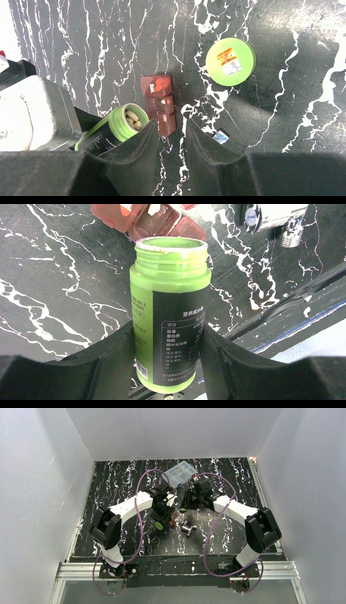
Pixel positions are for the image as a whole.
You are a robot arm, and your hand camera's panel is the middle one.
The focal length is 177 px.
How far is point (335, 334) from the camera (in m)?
0.364
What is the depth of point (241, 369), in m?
0.060
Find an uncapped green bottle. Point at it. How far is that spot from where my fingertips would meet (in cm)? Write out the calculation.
Where the fingertips would meet: at (166, 324), depth ≈ 14.9 cm
Uncapped green bottle: at (169, 285), depth ≈ 8.8 cm
Ahead = object depth - fingertip depth = 8.8 - 14.9 = -6.1 cm
Right of the fingertips ≈ 0.2 cm
Down from the fingertips ≈ -2.7 cm
Total distance = sqrt(ahead^2 + right^2 + down^2) = sqrt((-6.1)^2 + 0.2^2 + (-2.7)^2) = 6.7 cm
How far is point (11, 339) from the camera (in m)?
0.198
